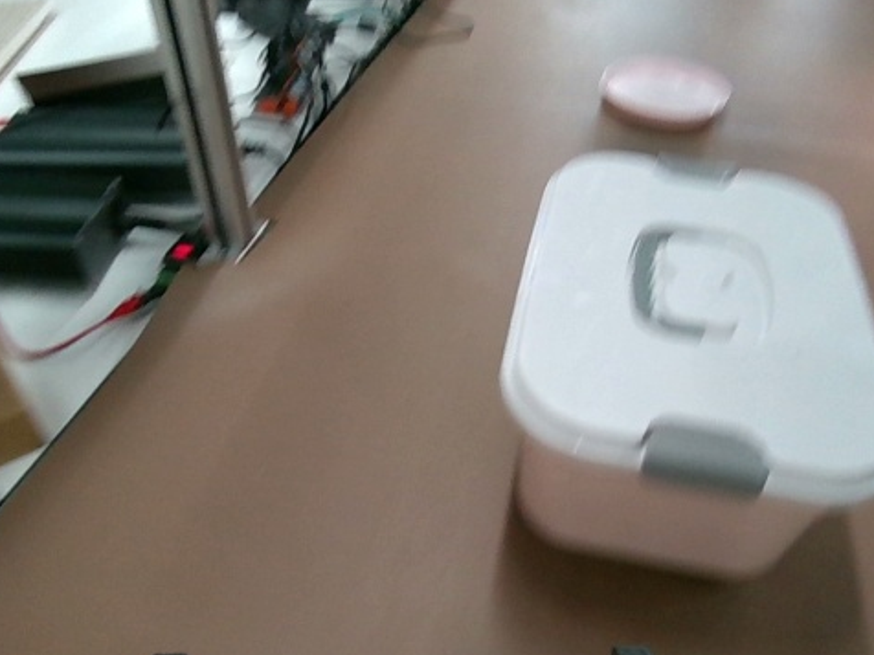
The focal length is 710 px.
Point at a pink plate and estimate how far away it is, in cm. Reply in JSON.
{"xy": [665, 88], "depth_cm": 103.1}
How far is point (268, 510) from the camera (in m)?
0.532
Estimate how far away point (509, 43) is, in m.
1.181
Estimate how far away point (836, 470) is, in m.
0.375
